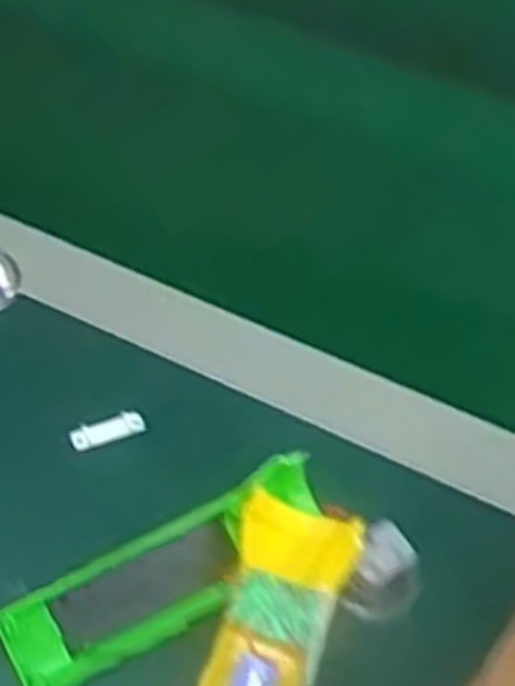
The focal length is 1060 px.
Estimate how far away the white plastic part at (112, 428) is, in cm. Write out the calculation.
Endpoints: (70, 443), (143, 418)
Physical span ≈ 3.9 cm
Apparent span = √((143 - 70)² + (443 - 418)²) = 77 px
Distance = focal length × physical span / apparent span = 1060 × 3.9 / 77 = 53.7 cm
